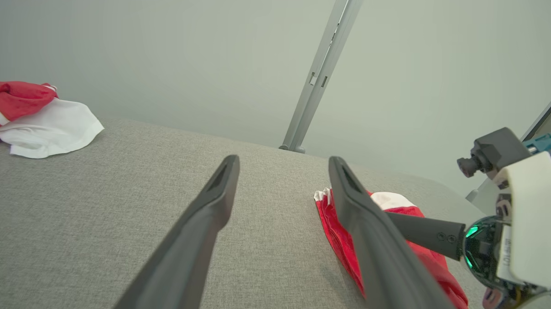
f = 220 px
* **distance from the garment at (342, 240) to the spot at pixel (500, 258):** 15.4 cm
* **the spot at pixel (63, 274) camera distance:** 16.2 cm
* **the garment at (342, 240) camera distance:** 26.1 cm
